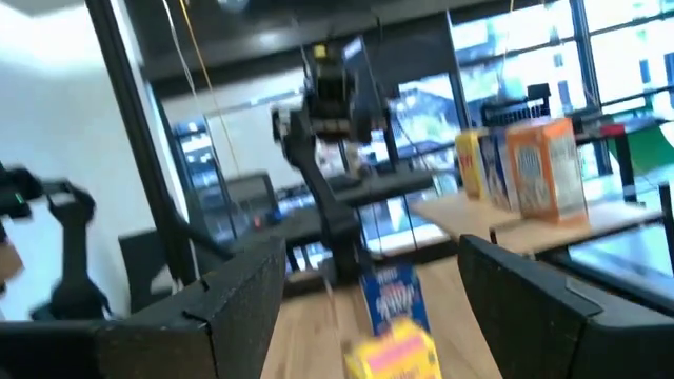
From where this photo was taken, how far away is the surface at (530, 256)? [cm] about 36.4 cm
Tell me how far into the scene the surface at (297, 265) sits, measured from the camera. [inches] about 45.7 in
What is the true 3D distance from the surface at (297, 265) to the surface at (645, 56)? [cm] about 469.6 cm
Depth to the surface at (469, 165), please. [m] about 0.643 m
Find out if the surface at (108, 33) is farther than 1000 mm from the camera no
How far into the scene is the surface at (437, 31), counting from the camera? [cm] about 369.6 cm
